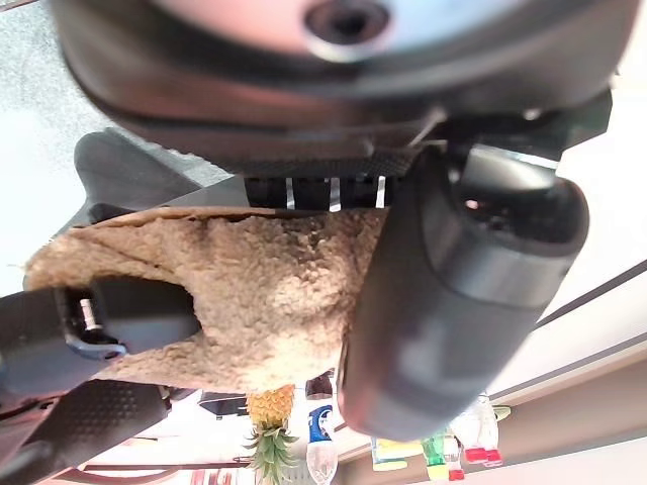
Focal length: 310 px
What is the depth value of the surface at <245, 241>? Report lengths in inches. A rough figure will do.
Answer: 4 in
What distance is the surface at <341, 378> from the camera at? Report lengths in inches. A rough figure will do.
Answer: 4 in
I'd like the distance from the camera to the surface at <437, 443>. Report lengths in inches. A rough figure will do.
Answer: 20 in
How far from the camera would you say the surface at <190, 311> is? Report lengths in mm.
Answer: 95 mm
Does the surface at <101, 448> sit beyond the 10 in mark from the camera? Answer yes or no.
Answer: no
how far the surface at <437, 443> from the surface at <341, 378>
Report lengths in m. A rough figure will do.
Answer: 0.51 m
